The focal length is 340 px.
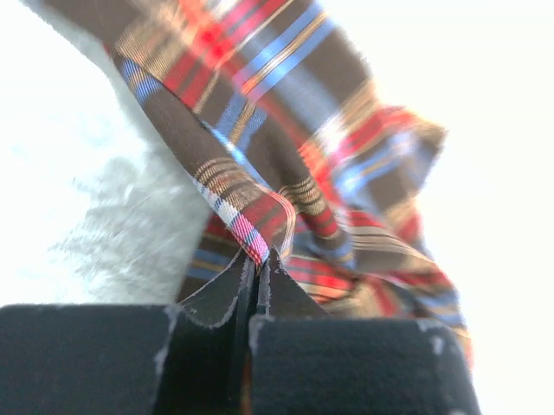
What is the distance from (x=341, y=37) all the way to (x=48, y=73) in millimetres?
189

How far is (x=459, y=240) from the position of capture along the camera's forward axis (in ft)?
1.278

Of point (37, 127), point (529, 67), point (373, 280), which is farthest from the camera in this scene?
point (529, 67)

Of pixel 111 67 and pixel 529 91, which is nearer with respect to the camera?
pixel 111 67

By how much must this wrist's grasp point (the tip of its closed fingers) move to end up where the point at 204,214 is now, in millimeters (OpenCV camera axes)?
(-44, -14, 91)

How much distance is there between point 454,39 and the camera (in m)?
0.317

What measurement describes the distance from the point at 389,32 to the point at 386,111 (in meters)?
0.067

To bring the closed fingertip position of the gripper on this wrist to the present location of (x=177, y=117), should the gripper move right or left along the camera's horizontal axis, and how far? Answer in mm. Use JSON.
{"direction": "left", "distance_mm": 51}

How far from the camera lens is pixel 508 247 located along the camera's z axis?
445 mm

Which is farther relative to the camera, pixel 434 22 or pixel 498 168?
pixel 498 168

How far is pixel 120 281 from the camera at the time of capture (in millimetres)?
223

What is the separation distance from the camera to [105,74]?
194 mm

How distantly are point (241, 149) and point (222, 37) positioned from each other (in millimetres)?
71

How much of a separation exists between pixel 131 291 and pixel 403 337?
22.9 centimetres

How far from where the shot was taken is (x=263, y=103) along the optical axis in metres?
0.226

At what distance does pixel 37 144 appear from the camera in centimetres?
18.6

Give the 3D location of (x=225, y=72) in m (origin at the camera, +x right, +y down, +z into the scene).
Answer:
(-0.031, -0.086, 0.212)

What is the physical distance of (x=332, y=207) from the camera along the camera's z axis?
25.7cm

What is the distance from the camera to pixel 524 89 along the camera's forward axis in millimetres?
384

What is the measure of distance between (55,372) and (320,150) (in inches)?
9.22

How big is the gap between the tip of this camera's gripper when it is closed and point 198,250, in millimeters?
105

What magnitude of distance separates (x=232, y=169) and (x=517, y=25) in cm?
36.5

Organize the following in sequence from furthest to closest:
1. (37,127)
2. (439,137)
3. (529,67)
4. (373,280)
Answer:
(529,67), (439,137), (373,280), (37,127)

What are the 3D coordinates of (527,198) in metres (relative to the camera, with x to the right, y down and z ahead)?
(0.331, -0.015, 0.440)

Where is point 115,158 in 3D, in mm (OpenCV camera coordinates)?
(-98, -31, 206)

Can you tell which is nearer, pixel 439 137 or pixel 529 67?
pixel 439 137

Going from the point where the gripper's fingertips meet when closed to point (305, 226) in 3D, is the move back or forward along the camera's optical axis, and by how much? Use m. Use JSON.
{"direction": "forward", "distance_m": 0.094}
